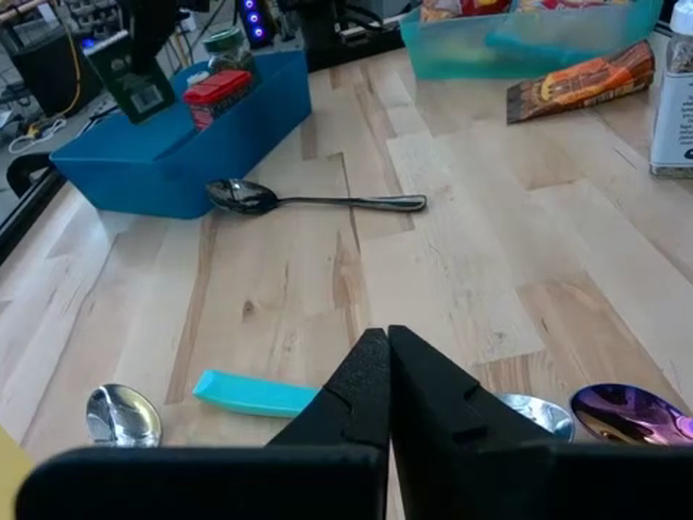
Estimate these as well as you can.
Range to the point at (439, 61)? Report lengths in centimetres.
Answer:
around 55.6 centimetres
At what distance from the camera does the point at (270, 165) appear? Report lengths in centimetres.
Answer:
around 49.5 centimetres
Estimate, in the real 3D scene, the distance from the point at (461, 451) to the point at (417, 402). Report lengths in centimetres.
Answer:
around 1.7 centimetres
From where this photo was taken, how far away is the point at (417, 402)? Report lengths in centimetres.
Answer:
around 7.3 centimetres
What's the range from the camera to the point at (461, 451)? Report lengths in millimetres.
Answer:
around 57 millimetres
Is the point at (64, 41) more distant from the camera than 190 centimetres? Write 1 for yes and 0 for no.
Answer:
1
